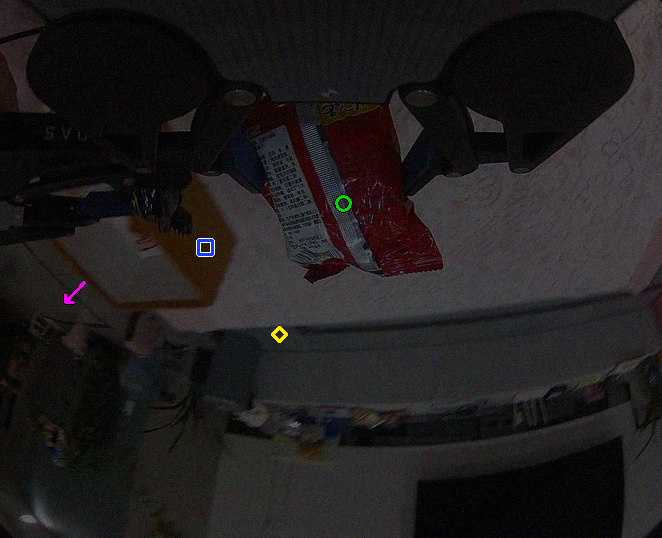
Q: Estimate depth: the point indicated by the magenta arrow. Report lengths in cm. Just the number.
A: 167
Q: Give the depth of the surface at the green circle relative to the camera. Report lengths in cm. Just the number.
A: 14
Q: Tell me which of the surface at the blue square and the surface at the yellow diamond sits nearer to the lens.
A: surface at the blue square
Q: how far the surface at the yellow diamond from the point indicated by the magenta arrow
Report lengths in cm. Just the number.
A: 173
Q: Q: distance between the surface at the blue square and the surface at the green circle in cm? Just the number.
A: 27
